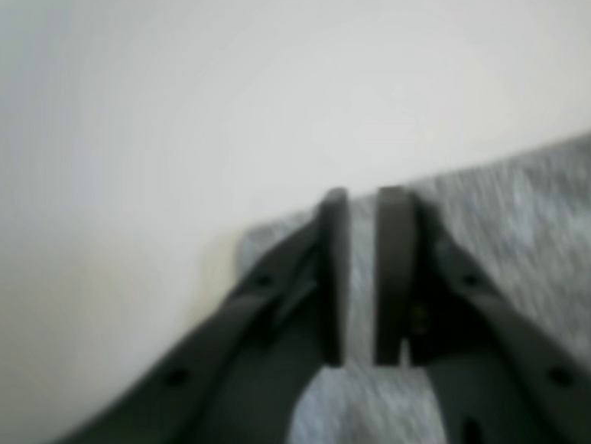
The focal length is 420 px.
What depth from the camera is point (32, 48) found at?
0.320 meters

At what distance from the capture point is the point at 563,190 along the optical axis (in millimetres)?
148

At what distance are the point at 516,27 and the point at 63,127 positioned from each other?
0.270 m

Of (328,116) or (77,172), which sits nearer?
(328,116)

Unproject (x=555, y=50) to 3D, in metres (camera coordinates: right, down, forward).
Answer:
(0.109, -0.073, 0.160)

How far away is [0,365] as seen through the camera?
282 mm

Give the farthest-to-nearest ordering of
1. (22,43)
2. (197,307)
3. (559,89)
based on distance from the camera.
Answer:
(22,43), (197,307), (559,89)

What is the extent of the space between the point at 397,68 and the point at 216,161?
0.105m

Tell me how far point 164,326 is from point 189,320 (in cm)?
1.6

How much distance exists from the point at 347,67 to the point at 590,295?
14.8 centimetres

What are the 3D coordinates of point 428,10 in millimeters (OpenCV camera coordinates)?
(63, -99, 190)

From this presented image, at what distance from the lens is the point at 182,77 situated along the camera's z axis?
9.95 inches

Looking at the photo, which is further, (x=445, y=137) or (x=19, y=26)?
(x=19, y=26)

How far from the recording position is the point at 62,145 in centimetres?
29.2

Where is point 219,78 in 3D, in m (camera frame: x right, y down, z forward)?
(-0.039, -0.077, 0.240)

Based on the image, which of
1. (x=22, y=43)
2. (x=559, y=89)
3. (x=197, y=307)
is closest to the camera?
(x=559, y=89)

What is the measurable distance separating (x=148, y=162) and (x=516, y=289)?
207 mm

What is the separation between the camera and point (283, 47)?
0.735ft

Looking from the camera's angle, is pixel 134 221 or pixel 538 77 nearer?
pixel 538 77

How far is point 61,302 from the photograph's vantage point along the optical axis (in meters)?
0.270

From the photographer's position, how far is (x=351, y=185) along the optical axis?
19.3 cm

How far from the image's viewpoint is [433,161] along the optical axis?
177 mm

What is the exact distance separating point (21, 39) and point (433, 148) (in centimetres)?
30.0
